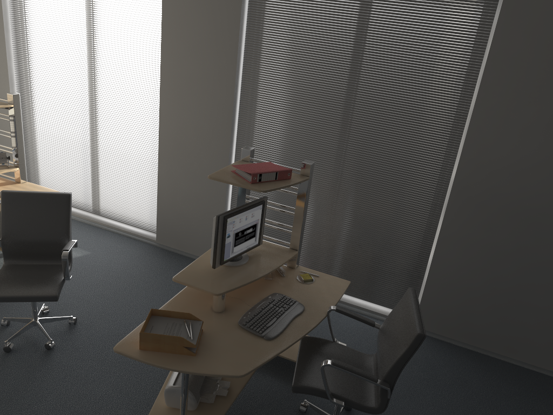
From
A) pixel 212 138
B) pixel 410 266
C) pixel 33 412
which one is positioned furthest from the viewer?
pixel 212 138

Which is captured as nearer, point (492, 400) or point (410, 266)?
point (492, 400)

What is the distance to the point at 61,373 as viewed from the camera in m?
3.36

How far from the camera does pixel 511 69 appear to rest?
11.2 feet

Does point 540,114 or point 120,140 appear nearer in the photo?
point 540,114

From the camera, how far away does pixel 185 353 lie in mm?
2606

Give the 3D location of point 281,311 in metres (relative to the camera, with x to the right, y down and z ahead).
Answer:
(0.03, 0.66, 3.06)

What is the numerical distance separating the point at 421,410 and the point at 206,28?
3555 mm

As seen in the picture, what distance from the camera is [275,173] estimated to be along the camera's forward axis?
3.15 m

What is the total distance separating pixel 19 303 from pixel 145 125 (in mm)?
2035

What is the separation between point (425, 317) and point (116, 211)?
346cm

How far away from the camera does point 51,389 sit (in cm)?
321

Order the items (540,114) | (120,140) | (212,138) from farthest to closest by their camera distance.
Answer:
(120,140) → (212,138) → (540,114)

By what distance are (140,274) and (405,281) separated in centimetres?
251

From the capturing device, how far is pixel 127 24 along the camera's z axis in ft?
15.1

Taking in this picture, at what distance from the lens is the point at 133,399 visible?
3225mm

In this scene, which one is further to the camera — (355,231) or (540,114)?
(355,231)

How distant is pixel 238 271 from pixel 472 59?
2319 mm

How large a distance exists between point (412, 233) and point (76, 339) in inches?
113

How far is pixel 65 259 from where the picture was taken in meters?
3.35

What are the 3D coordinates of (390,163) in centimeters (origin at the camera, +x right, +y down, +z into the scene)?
(96, -37, 404)

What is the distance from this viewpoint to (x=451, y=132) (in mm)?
3772

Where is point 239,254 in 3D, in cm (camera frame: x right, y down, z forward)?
(-25, 32, 326)
